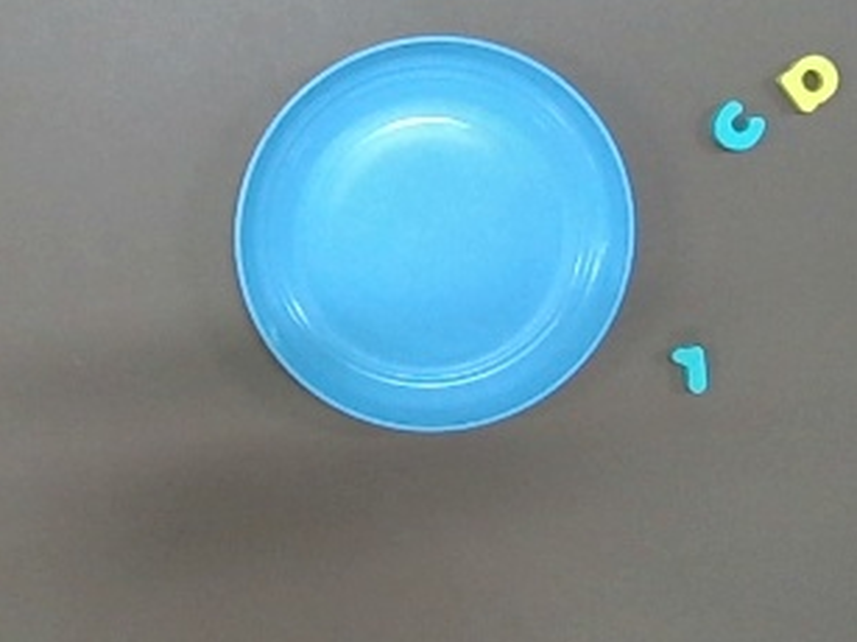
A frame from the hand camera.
I'd like to know the width of the blue plate at (x=436, y=221). around 19.7 centimetres
How far is the blue plate at (x=436, y=221) from me, looking through this camera? around 55.4 centimetres
